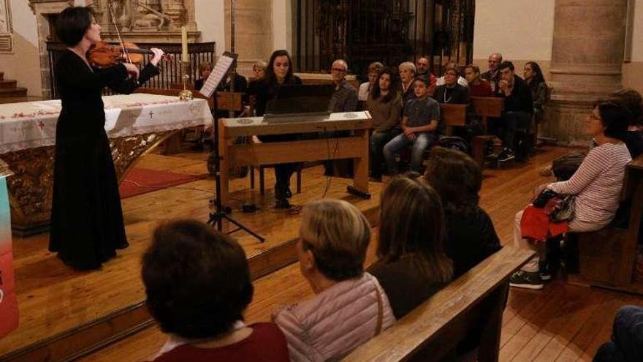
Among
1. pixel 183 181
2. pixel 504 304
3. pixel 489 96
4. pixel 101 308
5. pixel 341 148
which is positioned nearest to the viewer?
pixel 504 304

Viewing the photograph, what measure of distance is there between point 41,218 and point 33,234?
13 centimetres

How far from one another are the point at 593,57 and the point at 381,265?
723 cm

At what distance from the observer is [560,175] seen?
4.40 m

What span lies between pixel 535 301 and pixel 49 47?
11114 mm

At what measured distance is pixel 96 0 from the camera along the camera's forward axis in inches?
498

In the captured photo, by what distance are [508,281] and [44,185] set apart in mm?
3256

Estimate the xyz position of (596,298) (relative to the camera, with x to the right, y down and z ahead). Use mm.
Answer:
(1581, 672, 3947)

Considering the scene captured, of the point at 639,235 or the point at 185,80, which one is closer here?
the point at 639,235

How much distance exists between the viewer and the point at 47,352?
3.01m

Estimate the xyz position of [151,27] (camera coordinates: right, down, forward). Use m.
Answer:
(-3.00, -2.71, 12.11)

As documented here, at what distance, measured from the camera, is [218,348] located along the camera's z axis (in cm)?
143

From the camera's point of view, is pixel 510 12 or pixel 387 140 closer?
pixel 387 140

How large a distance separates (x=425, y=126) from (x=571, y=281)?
2.75 m

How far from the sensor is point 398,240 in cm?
222

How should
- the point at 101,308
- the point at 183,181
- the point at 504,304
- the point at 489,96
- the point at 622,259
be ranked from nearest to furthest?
1. the point at 504,304
2. the point at 101,308
3. the point at 622,259
4. the point at 183,181
5. the point at 489,96

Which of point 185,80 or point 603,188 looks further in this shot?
point 185,80

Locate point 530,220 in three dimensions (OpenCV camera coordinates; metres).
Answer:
(1.21, 0.23, 4.00)

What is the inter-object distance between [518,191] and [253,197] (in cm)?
251

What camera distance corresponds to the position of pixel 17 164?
4.37m

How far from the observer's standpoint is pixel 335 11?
37.7ft

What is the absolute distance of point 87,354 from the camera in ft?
10.5

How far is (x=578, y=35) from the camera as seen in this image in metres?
8.43
